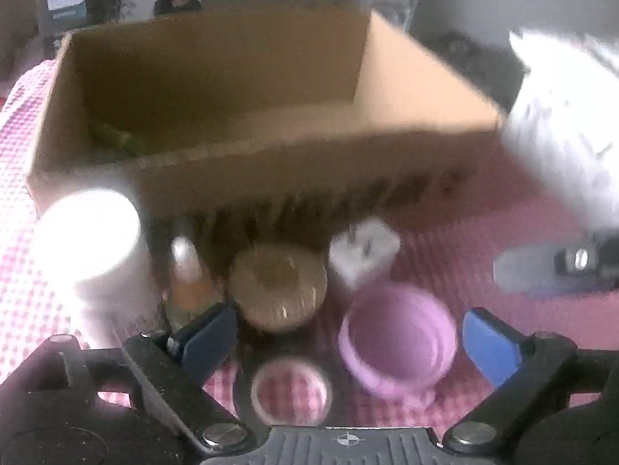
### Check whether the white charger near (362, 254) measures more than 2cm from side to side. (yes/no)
yes

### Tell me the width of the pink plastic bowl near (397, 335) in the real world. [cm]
about 6.9cm

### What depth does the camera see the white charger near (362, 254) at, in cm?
about 24.2cm

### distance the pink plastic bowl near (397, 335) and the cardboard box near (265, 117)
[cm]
about 26.1cm

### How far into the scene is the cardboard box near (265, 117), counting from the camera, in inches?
about 16.3in

